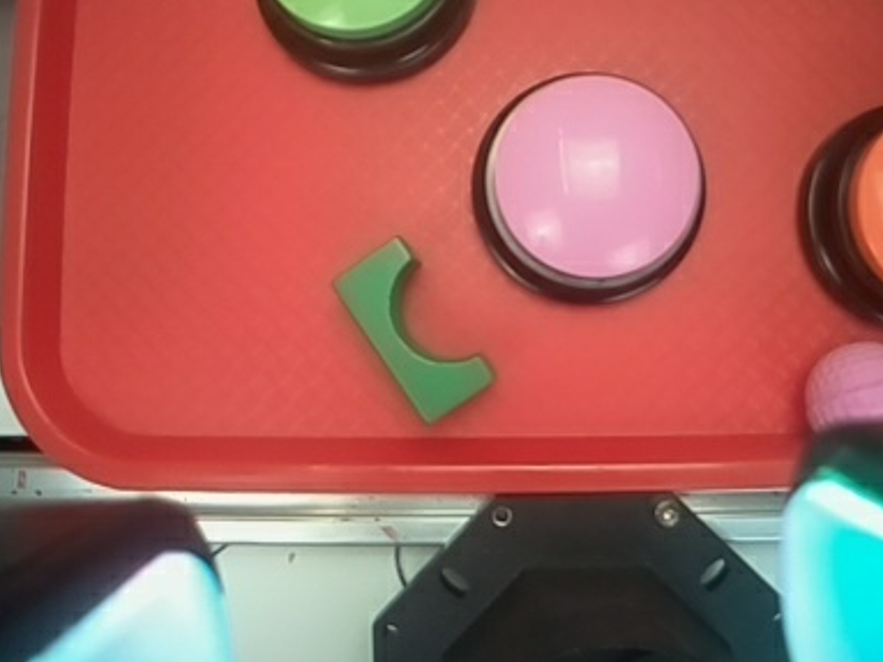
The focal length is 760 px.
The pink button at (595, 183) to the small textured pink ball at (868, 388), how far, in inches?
roughly 4.7 inches
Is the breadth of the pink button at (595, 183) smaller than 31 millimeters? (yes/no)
No
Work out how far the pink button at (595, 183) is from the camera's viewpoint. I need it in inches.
Depth: 10.2 inches.
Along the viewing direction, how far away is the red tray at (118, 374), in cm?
Somewhere near 28.5 centimeters.
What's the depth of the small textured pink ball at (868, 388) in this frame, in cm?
The depth is 26.1 centimeters.
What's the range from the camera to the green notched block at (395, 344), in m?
The camera is 0.268 meters from the green notched block at (395, 344).
